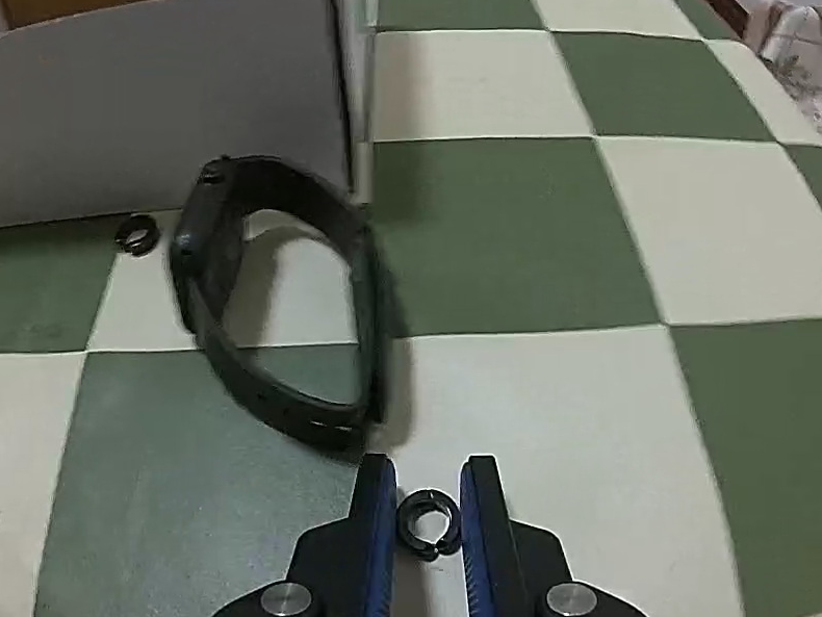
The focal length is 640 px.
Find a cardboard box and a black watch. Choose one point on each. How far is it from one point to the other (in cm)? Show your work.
Cardboard box: pixel (75, 75), depth ≈ 14.1 cm
Black watch: pixel (231, 187), depth ≈ 14.5 cm
Gap across the image ≈ 5.6 cm
Depth gap = 14.5 - 14.1 = 0.4 cm
Straight-line distance = sqrt(gap across the image^2 + depth gap^2) = sqrt(5.6^2 + 0.4^2) = 5.6 cm
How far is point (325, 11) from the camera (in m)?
0.136
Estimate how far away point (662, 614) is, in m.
0.110
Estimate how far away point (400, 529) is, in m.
0.121
